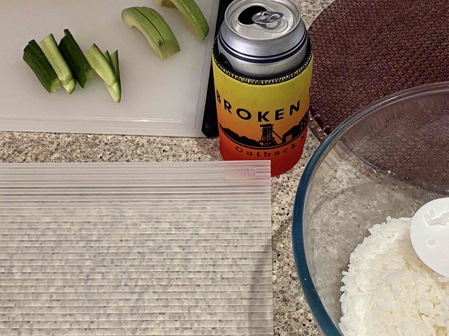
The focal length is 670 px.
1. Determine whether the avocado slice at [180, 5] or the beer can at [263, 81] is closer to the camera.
The beer can.
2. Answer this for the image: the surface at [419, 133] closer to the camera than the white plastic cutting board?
Yes.
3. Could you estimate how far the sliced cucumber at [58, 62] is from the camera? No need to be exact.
60 centimetres.
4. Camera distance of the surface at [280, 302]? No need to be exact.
48 centimetres.
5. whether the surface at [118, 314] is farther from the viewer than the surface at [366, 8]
No.
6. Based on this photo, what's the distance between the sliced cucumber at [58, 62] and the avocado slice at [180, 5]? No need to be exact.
12 centimetres.
